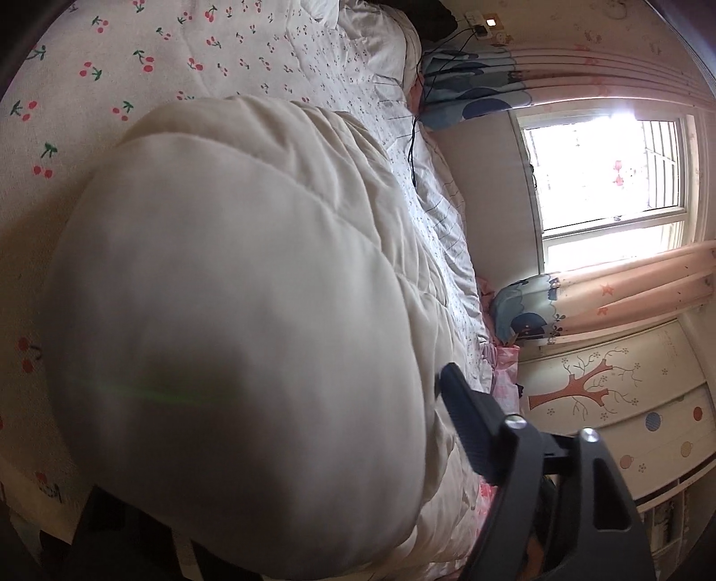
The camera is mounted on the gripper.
> Determine whether point x=544, y=122 is positioned at a distance of less than 40 centimetres from the camera. Write 1 for yes and 0 for no.
0
> How far does point x=548, y=124 lie from the point of view of this shot? Round it. Don't use digits.
seventy-nine centimetres
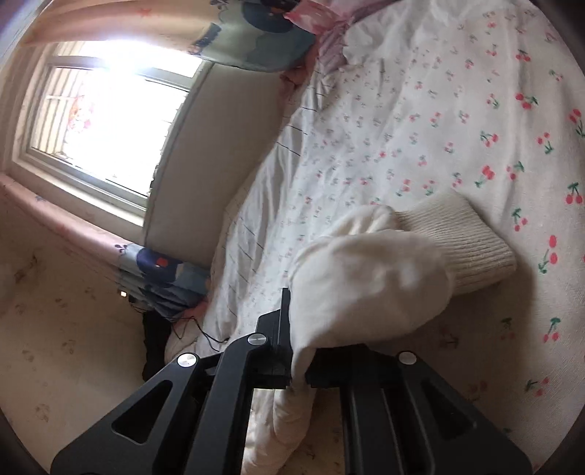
> Determine whether point x=274, y=350 is positioned at a distance of less than 17 centimetres from the camera. Write 1 for yes and 0 for no.
1
> How far does point x=207, y=83 lie from the point of view of this shot? Round it. Don't use digits.
sixty-five centimetres
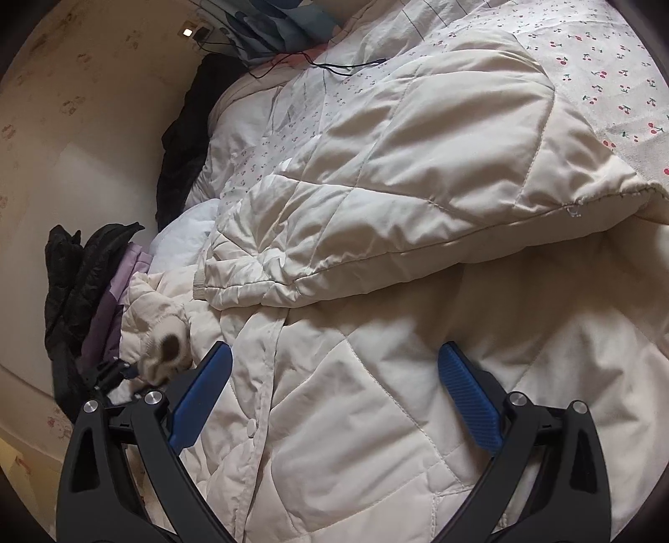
> Determine whether point x=413, y=379 is positioned at a distance of less than 7 centimetres from the camera. Write 1 for yes and 0 for no.
0
> How far does point x=264, y=98 lie from the point of view of this shot? Round it. Don't use digits.
fifty-four centimetres
